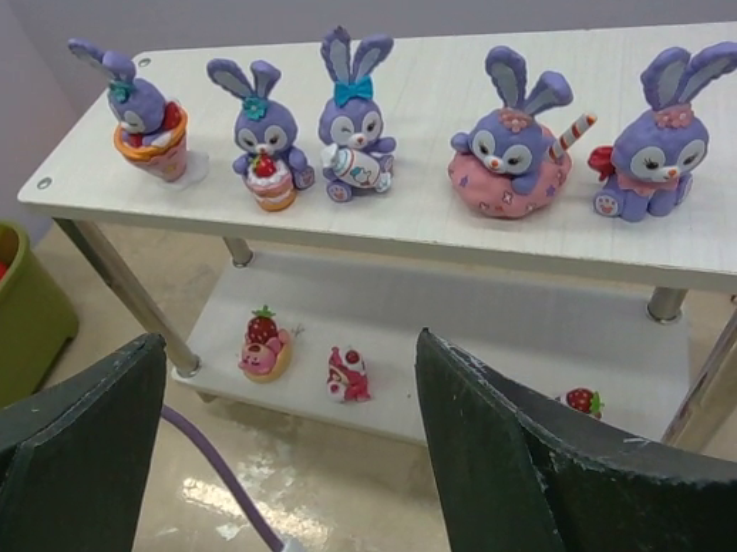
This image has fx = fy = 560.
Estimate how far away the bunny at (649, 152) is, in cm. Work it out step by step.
Actual span ≈ 7.9 cm
Edge pixels: (619, 217), (697, 52)
Span in the image = √((697 - 619)² + (217 - 52)²) = 183 px
Depth = focal length × actual span / span in the image = 560 × 7.9 / 183 = 24.2 cm
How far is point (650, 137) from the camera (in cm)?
23.2
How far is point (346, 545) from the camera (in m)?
0.537
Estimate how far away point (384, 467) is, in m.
0.574
